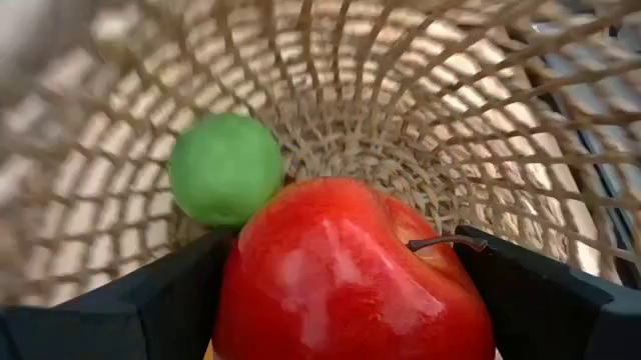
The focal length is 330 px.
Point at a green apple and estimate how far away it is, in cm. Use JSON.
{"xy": [225, 168], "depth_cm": 20.9}
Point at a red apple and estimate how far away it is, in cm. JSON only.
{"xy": [351, 269], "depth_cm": 7.2}
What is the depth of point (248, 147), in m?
0.216
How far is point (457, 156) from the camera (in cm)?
29.9
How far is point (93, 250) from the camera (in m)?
0.199
